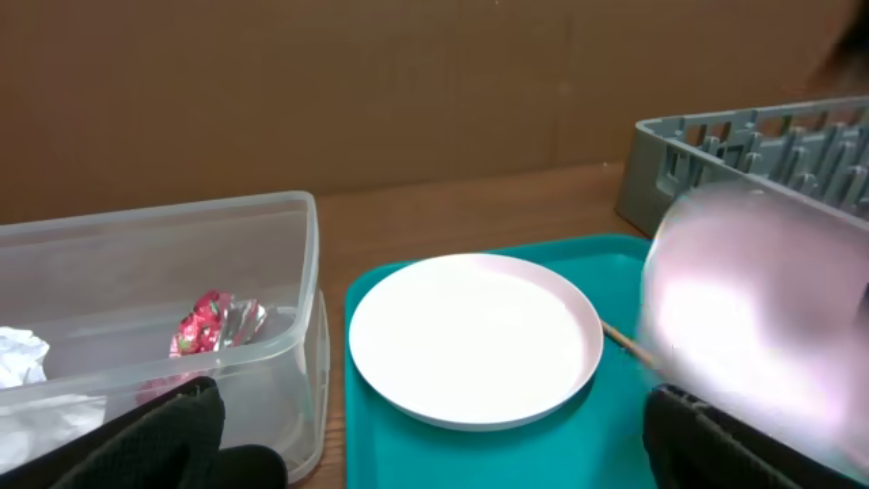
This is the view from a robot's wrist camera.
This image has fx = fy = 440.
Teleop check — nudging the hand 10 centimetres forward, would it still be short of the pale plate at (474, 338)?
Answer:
yes
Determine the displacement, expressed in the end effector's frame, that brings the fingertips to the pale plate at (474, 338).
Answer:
right 3.0 centimetres; down 14.1 centimetres; forward 20.3 centimetres
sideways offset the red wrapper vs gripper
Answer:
left 17.3 centimetres
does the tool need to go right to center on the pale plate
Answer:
yes
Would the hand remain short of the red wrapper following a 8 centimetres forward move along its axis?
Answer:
yes
